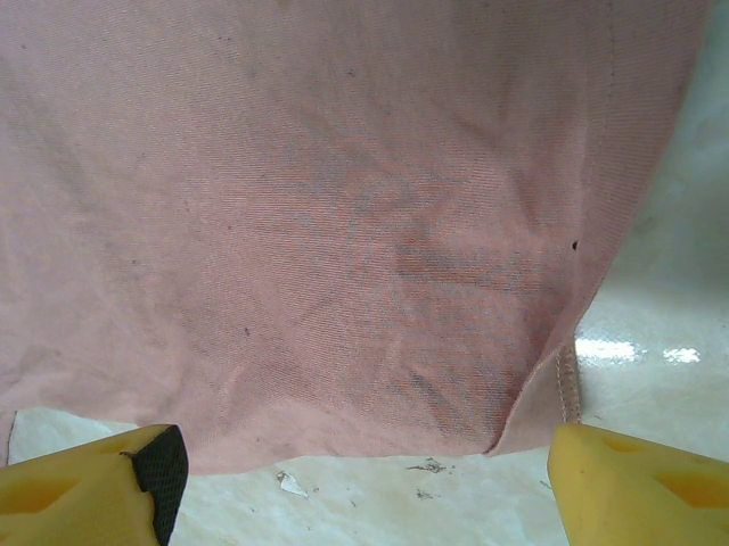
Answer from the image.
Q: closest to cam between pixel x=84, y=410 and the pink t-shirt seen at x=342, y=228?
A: The pink t-shirt seen at x=342, y=228.
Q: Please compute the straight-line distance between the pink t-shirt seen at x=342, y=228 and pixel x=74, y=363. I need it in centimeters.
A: About 21 cm.
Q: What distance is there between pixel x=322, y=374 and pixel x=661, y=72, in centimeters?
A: About 13 cm.
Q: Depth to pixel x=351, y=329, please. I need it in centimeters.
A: About 15 cm.
